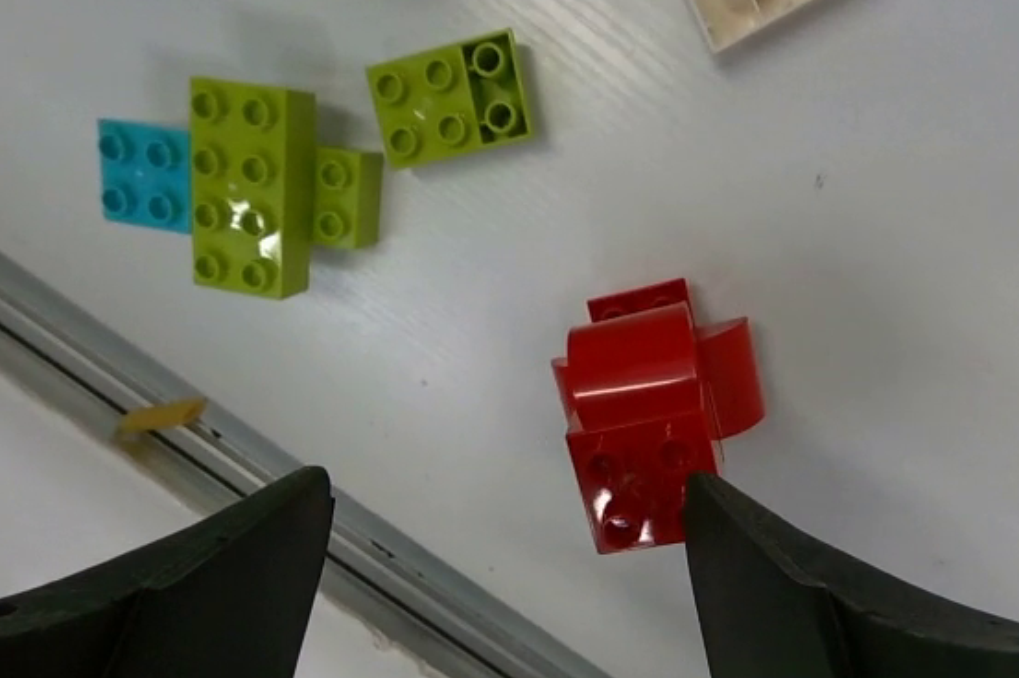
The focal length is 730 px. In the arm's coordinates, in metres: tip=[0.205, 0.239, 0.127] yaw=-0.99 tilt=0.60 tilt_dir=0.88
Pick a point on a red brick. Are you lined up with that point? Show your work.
Red brick: at (655, 415)
Where the gripper would land if lowered straight down: (582, 353)
Error right in the image: about 0.029 m
Error up in the image: about 0.009 m, after correcting for the viewing angle (in raw pixels, the point is below the landing spot)
Image right, in the arm's axes = (cos(yaw), sin(yaw)) = (cos(-0.99), sin(-0.99)) = (0.549, -0.836)
Image up, in the arm's axes = (-sin(yaw), cos(yaw)) = (0.836, 0.549)
Move = error right * image right + error up * image up = 0.029 * (0.549, -0.836) + 0.009 * (0.836, 0.549) = (0.023, -0.019) m
Goal = tip + move = (0.205, 0.239) + (0.023, -0.019) = (0.228, 0.220) m
Distance to move = sqrt(0.023^2 + (-0.019)^2) = 0.030 m
Lined up (within 0.02 m)? 0.030 >= 0.02, so no
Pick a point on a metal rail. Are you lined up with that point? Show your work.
Metal rail: at (408, 583)
Where the gripper would land if lowered straight down: (582, 353)
Error right in the image: about -0.072 m
Error up in the image: about -0.102 m
Image right, in the arm's axes = (cos(yaw), sin(yaw)) = (cos(-0.99), sin(-0.99)) = (0.549, -0.836)
Image up, in the arm's axes = (-sin(yaw), cos(yaw)) = (0.836, 0.549)
Move = error right * image right + error up * image up = -0.072 * (0.549, -0.836) + (-0.102) * (0.836, 0.549) = (-0.125, 0.004) m
Goal = tip + move = (0.205, 0.239) + (-0.125, 0.004) = (0.080, 0.243) m
Distance to move = sqrt((-0.125)^2 + 0.004^2) = 0.125 m
Lined up (within 0.02 m)? 0.125 >= 0.02, so no
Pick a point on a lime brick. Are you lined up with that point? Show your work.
Lime brick: at (452, 96)
Where the gripper would land if lowered straight down: (582, 353)
Error right in the image: about -0.039 m
Error up in the image: about 0.083 m
Image right, in the arm's axes = (cos(yaw), sin(yaw)) = (cos(-0.99), sin(-0.99)) = (0.549, -0.836)
Image up, in the arm's axes = (-sin(yaw), cos(yaw)) = (0.836, 0.549)
Move = error right * image right + error up * image up = -0.039 * (0.549, -0.836) + 0.083 * (0.836, 0.549) = (0.048, 0.078) m
Goal = tip + move = (0.205, 0.239) + (0.048, 0.078) = (0.253, 0.317) m
Distance to move = sqrt(0.048^2 + 0.078^2) = 0.092 m
Lined up (within 0.02 m)? 0.092 >= 0.02, so no
